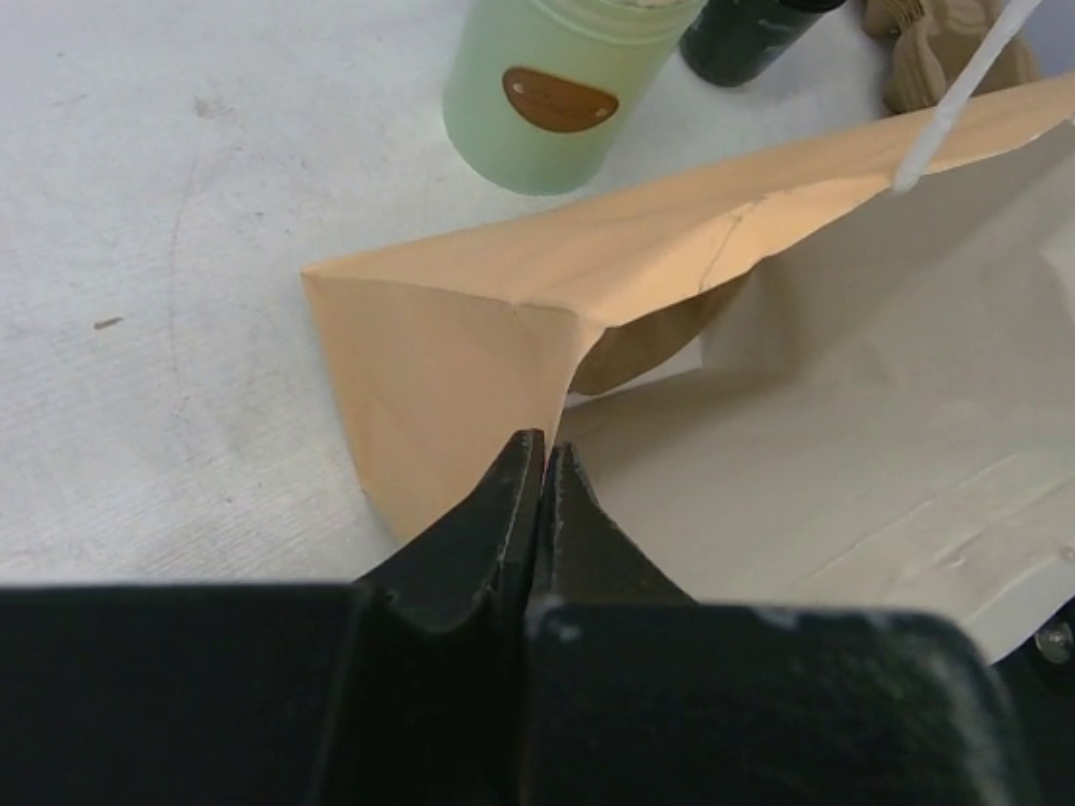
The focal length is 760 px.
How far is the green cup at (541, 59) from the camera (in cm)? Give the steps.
Physical size: about 9.4 cm
Edge pixels: (465, 22), (634, 105)
Size in pixels = sqrt((634 - 465)^2 + (105 - 22)^2) = 188 px
Depth = focal length * physical size / size in pixels = 760 * 9.4 / 188 = 38.0 cm
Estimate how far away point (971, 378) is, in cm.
27.8
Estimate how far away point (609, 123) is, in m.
0.396
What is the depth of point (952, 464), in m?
0.264
